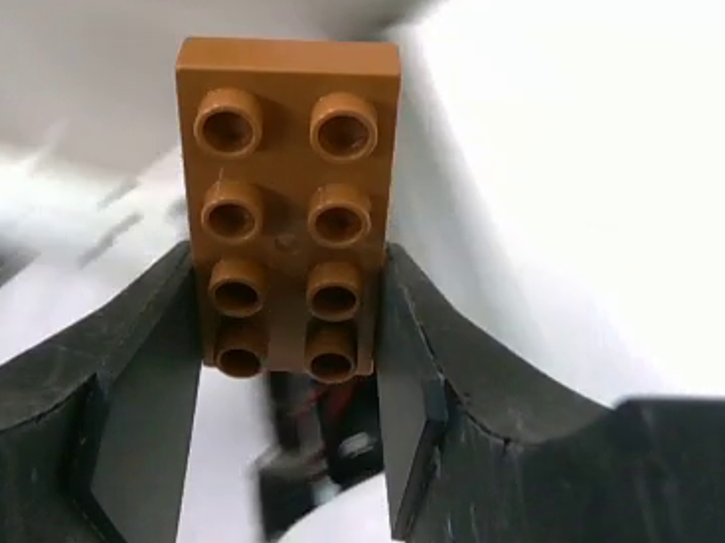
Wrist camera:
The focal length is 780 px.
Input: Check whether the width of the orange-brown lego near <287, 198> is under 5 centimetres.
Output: Yep
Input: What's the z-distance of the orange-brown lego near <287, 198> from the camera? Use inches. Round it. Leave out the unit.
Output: 5
